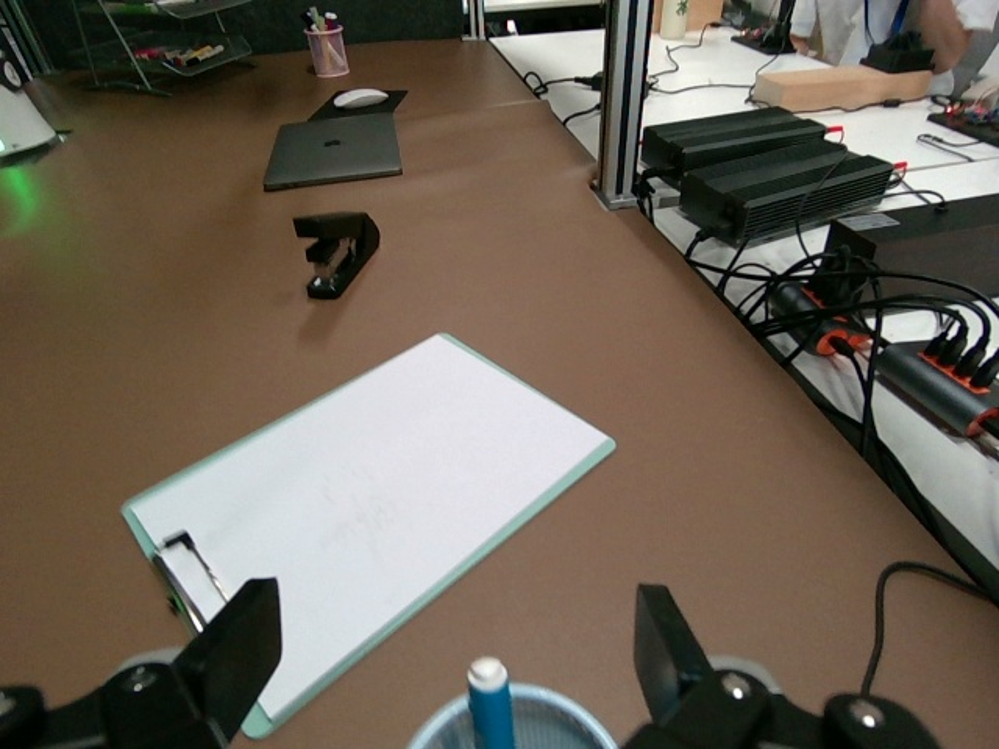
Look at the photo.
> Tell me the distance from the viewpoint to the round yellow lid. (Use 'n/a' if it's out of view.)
n/a
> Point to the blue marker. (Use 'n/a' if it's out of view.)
[489, 702]
